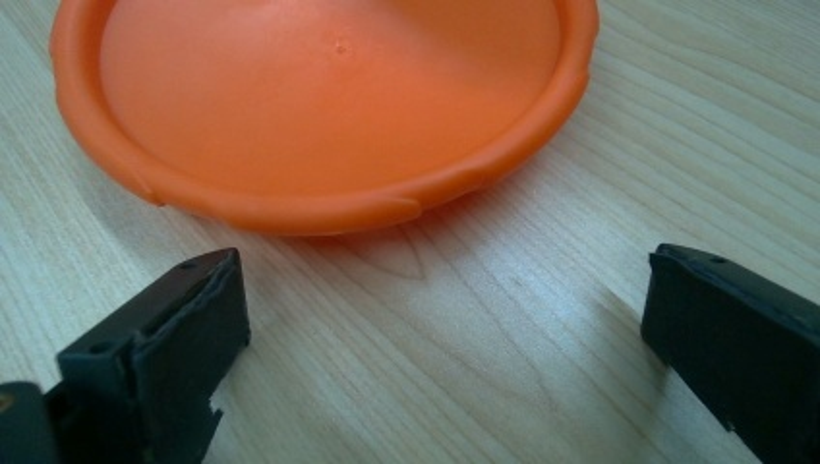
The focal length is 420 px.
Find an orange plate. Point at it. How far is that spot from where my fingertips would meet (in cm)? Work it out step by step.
Where the fingertips would meet: pixel (442, 256), depth ~ 11.2 cm
Orange plate: pixel (329, 107), depth ~ 10.8 cm
Forward = object depth - fingertip depth = 10.8 - 11.2 = -0.4 cm
Right of the fingertips ~ -2.9 cm
Down from the fingertips ~ -3.8 cm
Distance = sqrt(forward**2 + right**2 + down**2) = sqrt((-0.4)**2 + (-2.9)**2 + (-3.8)**2) = 4.8 cm
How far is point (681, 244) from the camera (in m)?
0.108
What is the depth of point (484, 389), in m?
0.092
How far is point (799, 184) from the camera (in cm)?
11.6
